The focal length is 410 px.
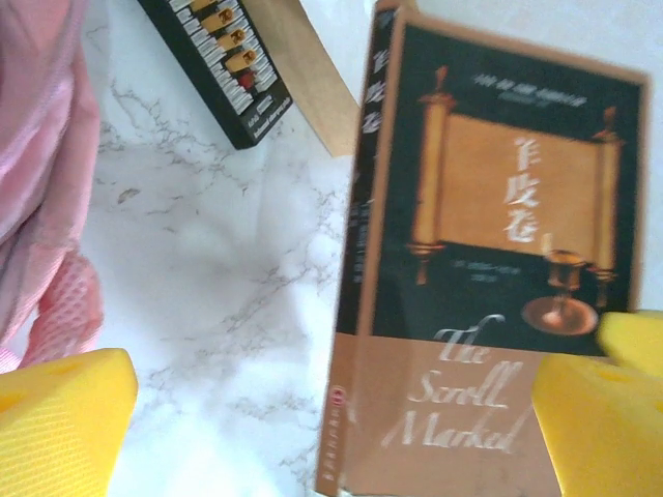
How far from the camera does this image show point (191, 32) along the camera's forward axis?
0.251m

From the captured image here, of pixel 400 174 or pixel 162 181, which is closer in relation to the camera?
pixel 400 174

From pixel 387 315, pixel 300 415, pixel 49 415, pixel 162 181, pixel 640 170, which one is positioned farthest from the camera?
pixel 300 415

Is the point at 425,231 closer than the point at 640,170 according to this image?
Yes

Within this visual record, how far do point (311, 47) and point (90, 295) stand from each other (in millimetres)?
242

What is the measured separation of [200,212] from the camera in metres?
0.271

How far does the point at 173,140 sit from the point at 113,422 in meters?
0.207

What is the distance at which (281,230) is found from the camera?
1.114ft

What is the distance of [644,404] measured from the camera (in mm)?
68

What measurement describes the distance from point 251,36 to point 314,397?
0.988 feet

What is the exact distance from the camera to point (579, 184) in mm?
194

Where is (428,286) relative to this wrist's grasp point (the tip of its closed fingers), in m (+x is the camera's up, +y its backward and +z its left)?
(0.013, -0.075, -0.040)

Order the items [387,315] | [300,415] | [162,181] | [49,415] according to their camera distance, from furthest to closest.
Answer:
[300,415] → [162,181] → [387,315] → [49,415]

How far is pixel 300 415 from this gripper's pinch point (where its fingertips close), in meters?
0.281

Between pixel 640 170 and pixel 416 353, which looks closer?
pixel 416 353

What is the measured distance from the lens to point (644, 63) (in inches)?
17.72

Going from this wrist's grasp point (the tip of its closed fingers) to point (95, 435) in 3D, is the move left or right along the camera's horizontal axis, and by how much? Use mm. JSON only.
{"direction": "left", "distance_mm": 48}

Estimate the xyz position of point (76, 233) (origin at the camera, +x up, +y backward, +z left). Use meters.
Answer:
(0.005, -0.142, 0.090)

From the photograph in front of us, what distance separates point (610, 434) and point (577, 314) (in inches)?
5.36

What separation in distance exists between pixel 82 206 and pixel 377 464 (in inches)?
5.88

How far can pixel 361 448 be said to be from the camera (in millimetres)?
158

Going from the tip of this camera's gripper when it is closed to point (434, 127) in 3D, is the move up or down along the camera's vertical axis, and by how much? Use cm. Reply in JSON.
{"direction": "up", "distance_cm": 8.2}

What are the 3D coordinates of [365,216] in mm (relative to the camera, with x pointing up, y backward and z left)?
(12, -166, -14)

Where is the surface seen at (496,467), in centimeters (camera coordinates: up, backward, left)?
(-9.5, -17.3, -7.2)

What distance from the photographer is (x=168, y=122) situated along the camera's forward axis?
25.3 cm

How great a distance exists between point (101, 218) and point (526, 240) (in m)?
0.216

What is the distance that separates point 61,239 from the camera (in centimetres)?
13.7
